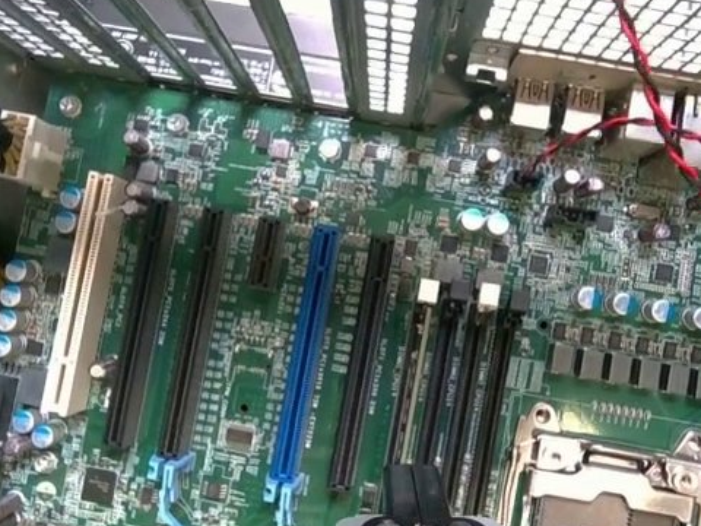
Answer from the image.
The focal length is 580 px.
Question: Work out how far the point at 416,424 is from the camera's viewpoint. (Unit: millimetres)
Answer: 208 millimetres

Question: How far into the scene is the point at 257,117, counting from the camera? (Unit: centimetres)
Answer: 21.9 centimetres

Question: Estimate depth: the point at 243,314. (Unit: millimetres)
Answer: 214 millimetres

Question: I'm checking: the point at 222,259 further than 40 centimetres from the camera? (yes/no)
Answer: no

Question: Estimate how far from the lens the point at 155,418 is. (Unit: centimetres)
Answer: 21.2 centimetres

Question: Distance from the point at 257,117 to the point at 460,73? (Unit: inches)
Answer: 3.0 inches

